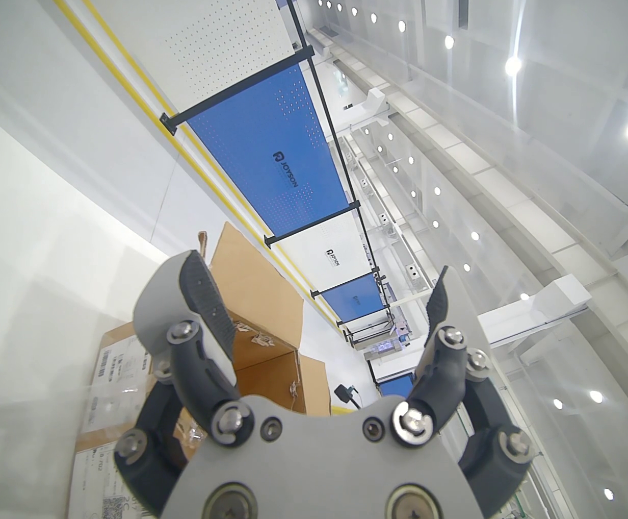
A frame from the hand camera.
Input: Looking at this photo, what's the depth of pixel (555, 72)?
Output: 4.17m
Input: Compute the depth difference, pixel (164, 85) minus pixel (101, 361).
Output: 1.34m
Input: What's the 3D distance pixel (121, 226) to pixel (164, 85)?
Output: 1.82m
Input: distance camera pixel (252, 203)
Output: 2.48m
